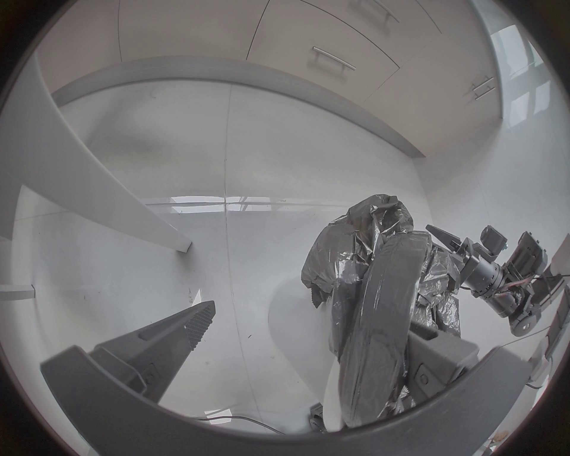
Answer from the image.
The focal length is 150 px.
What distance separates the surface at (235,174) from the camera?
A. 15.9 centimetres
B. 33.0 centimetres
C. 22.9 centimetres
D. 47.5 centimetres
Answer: B. 33.0 centimetres
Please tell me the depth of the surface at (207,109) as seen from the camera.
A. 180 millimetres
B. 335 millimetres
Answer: B. 335 millimetres
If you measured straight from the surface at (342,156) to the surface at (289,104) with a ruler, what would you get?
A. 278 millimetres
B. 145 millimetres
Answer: A. 278 millimetres
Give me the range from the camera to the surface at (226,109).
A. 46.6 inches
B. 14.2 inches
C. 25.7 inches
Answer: B. 14.2 inches
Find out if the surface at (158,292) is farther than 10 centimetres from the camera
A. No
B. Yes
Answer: B. Yes
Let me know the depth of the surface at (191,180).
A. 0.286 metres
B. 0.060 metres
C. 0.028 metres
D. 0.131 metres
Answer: A. 0.286 metres
